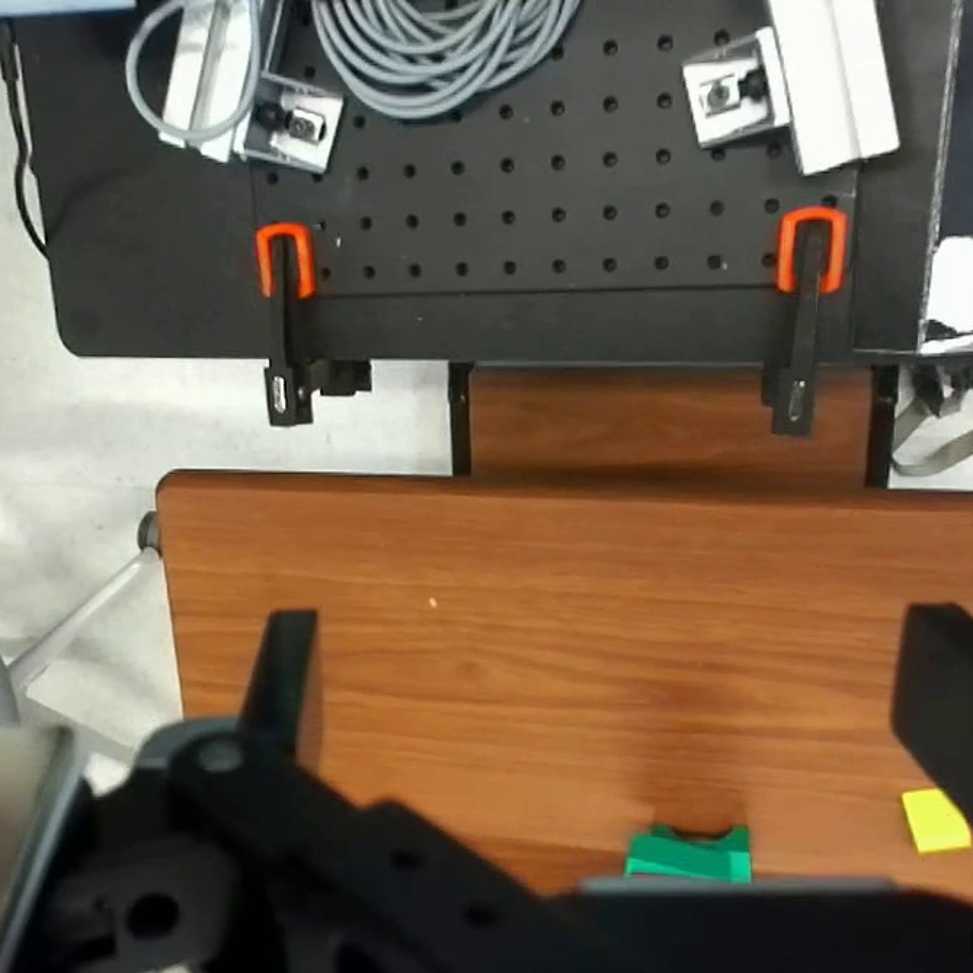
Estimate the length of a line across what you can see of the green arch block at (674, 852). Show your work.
Physical size ≈ 7.5 cm
Endpoints: (629, 851), (750, 855)
Size in pixels = √((750 − 629)² + (855 − 851)²) = 121 px
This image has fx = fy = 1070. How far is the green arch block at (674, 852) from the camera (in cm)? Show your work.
Depth = focal length × physical size / size in pixels = 1070 × 7.5 / 121 = 66.3 cm
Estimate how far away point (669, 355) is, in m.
0.56
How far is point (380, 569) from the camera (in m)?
0.69
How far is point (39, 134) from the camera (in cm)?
62.8
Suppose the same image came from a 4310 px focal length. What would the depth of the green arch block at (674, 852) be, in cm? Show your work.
Depth = focal length × physical size / size in pixels = 4310 × 7.5 / 121 = 267.1 cm
